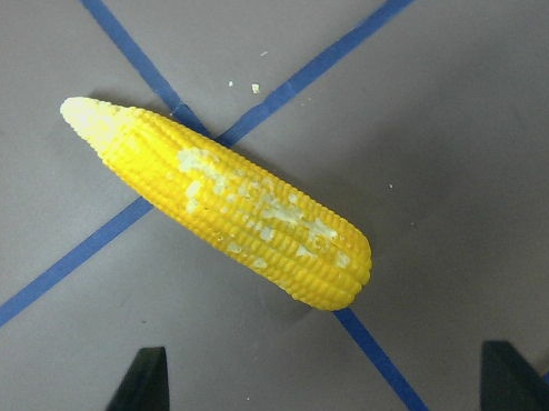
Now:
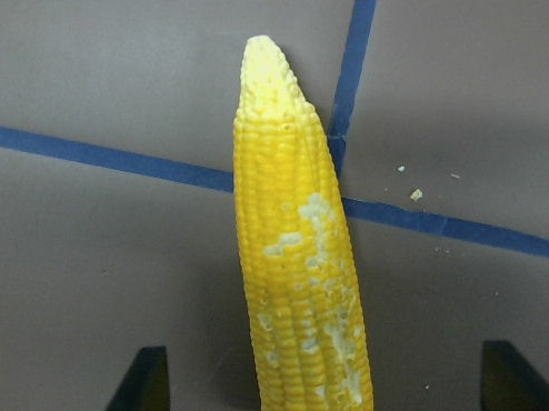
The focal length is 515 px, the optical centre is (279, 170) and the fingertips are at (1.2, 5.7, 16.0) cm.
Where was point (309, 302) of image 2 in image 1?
[240, 211]
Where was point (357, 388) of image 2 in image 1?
[327, 228]
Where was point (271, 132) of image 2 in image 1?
[120, 146]
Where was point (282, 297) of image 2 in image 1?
[224, 224]
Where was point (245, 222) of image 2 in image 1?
[165, 208]
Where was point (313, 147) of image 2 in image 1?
[153, 127]
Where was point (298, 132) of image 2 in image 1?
[134, 129]
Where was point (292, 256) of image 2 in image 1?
[203, 197]
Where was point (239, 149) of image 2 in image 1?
[118, 174]
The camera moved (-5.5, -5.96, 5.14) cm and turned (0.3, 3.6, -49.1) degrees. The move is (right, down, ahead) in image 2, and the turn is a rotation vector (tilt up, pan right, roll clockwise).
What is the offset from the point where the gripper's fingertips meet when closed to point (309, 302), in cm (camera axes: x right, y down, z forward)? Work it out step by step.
In image 1: (240, 211)
Lens distortion: small
With the camera's turn undone = (240, 211) rotated by (-0.3, -3.6, 49.1) degrees = (192, 157)
Parallax in y = 157 − 302 = -145 px
Pixels from centre = 157 − 170 = -13 px
Depth = (focal length × move down − pixels from centre × move ahead) ÷ parallax = (515 × (-5.96) − (-13) × 5.14) ÷ (-145) = (-3069.4 − (-66.82)) ÷ (-145) = -3002.58 ÷ (-145) = 20.7 cm
Right of the camera = (x − centre x) × depth ÷ focal length = (309 − 279) × 20.7 ÷ 515 = 1.2 cm
Down from the camera = (y − centre y) × depth ÷ focal length = (302 − 170) × 20.7 ÷ 515 = 5.3 cm
Offset = (right, down, depth) − fingertips = (1.2, 5.3, 20.7) − (1.2, 5.7, 16.0) = (0.0, -0.4, 4.7) cm
Would the fingertips close on that exact spot? no
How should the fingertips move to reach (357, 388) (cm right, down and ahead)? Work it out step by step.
In image 1: (327, 228)
Lens distortion: small
With the camera's turn undone = (327, 228) rotated by (-0.3, -3.6, 49.1) degrees = (237, 234)
Parallax in y = 234 − 388 = -154 px
Pixels from centre = 234 − 170 = 64 px
Depth = (focal length × move down − pixels from centre × move ahead) ÷ parallax = (515 × (-5.96) − 64 × 5.14) ÷ (-154) = (-3069.4 − 328.96) ÷ (-154) = -3398.36 ÷ (-154) = 22.1 cm
Right of the camera = (x − centre x) × depth ÷ focal length = (357 − 279) × 22.1 ÷ 515 = 3.3 cm
Down from the camera = (y − centre y) × depth ÷ focal length = (388 − 170) × 22.1 ÷ 515 = 9.4 cm
Offset = (right, down, depth) − fingertips = (3.3, 9.4, 22.1) − (1.2, 5.7, 16.0) = (2.1, 3.7, 6.1) cm
Would the fingertips close on that exact spot? no
